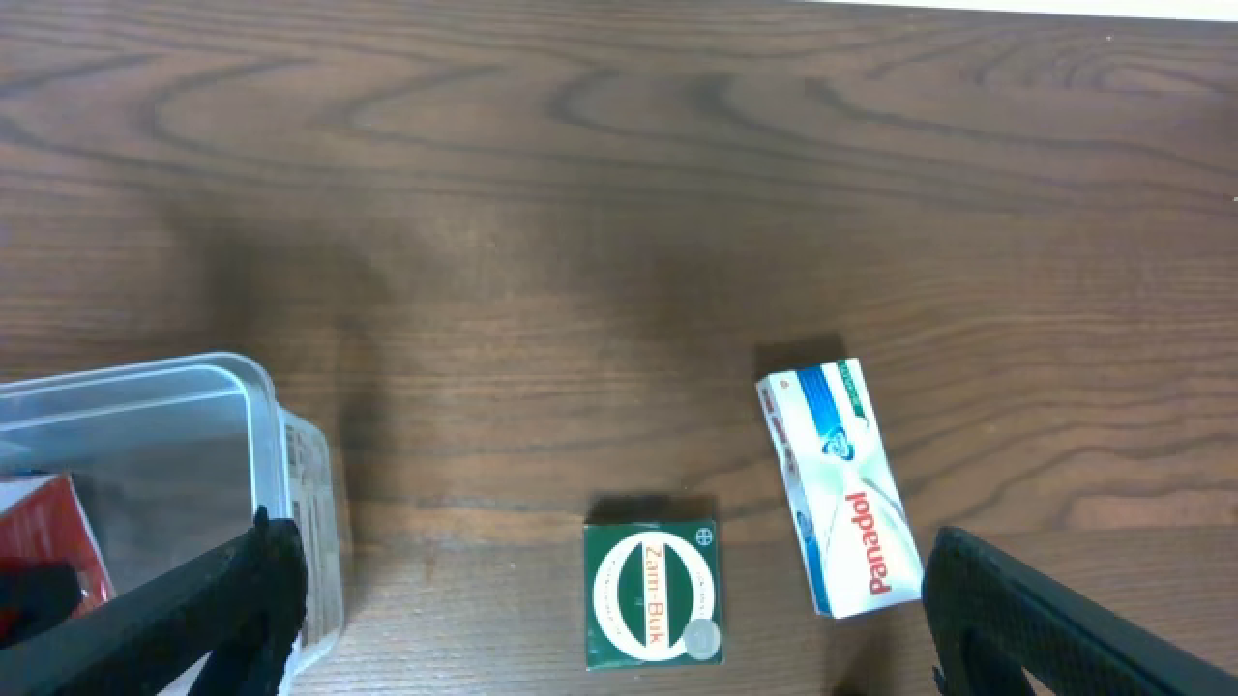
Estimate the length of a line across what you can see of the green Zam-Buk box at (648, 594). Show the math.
True span: about 6.2 cm
Edge pixels: (587, 597), (721, 591)
Span in pixels = sqrt((721 - 587)^2 + (597 - 591)^2) = 134 px
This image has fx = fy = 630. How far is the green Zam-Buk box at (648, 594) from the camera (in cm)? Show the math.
Depth = focal length * true span / span in pixels = 630 * 6.2 / 134 = 29.1 cm
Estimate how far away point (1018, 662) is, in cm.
7.4
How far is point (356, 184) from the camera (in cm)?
35.6
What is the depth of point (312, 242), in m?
0.34
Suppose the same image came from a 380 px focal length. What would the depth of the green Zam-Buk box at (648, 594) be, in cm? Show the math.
Depth = focal length * true span / span in pixels = 380 * 6.2 / 134 = 17.6 cm
